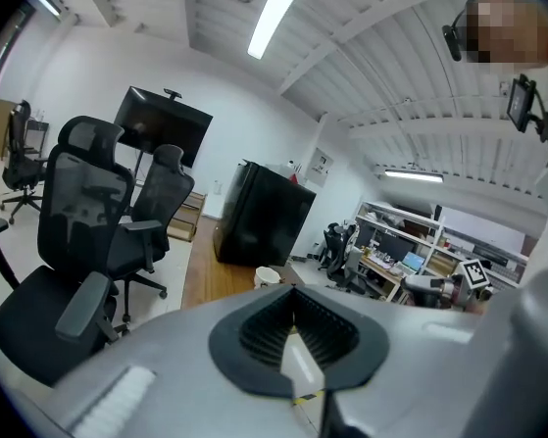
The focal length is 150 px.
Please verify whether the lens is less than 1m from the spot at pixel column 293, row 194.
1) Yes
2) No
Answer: 1
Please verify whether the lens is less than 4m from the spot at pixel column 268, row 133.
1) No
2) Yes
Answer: 2
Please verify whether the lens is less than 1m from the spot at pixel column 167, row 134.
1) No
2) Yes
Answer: 1
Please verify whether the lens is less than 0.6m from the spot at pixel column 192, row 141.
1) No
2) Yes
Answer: 1
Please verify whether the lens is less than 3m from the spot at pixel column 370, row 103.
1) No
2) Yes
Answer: 2
